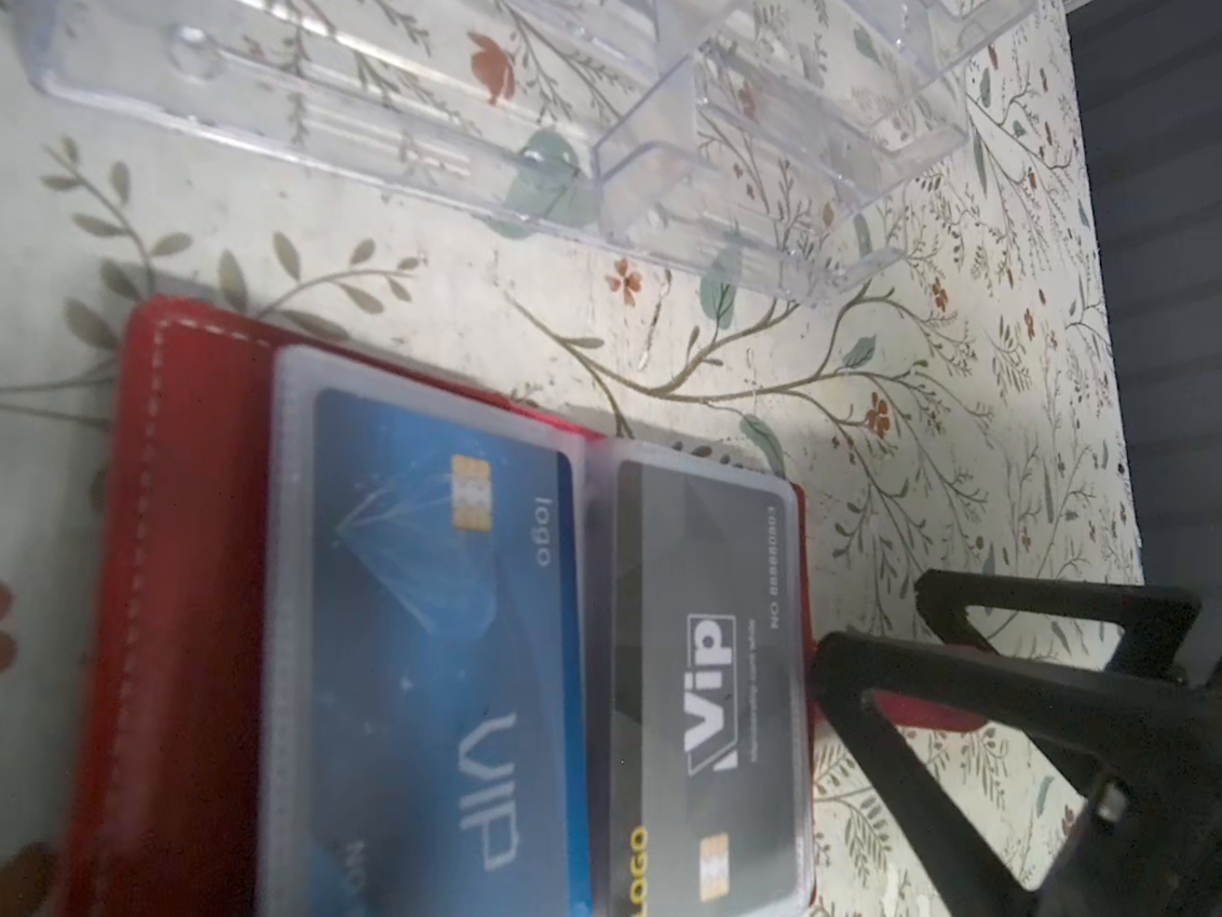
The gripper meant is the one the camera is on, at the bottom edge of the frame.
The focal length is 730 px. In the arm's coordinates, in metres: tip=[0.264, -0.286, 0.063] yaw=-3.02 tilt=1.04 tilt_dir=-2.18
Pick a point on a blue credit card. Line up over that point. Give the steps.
Blue credit card: pixel (447, 777)
Going straight down, the gripper lands at: (536, 875)
Error right in the image ~ -0.016 m
Error up in the image ~ 0.015 m
Image right, in the arm's axes = (cos(yaw), sin(yaw)) = (cos(-3.02), sin(-3.02)) = (-0.993, -0.121)
Image up, in the arm's axes = (-sin(yaw), cos(yaw)) = (0.121, -0.993)
Move = error right * image right + error up * image up = -0.016 * (-0.993, -0.121) + 0.015 * (0.121, -0.993) = (0.018, -0.013) m
Goal = tip + move = (0.264, -0.286) + (0.018, -0.013) = (0.282, -0.299) m
Length of the move = sqrt(0.018**2 + (-0.013)**2) = 0.022 m
Lined up already (within 0.02 m)? 0.022 >= 0.02, so no
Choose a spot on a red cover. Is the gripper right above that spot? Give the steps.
Red cover: pixel (159, 848)
Going straight down, the gripper lands at: (536, 875)
Error right in the image ~ -0.048 m
Error up in the image ~ 0.009 m
Image right, in the arm's axes = (cos(yaw), sin(yaw)) = (cos(-3.02), sin(-3.02)) = (-0.993, -0.121)
Image up, in the arm's axes = (-sin(yaw), cos(yaw)) = (0.121, -0.993)
Move = error right * image right + error up * image up = -0.048 * (-0.993, -0.121) + 0.009 * (0.121, -0.993) = (0.049, -0.003) m
Goal = tip + move = (0.264, -0.286) + (0.049, -0.003) = (0.313, -0.289) m
Length of the move = sqrt(0.049**2 + (-0.003)**2) = 0.049 m
Lined up (within 0.02 m)? 0.049 >= 0.02, so no
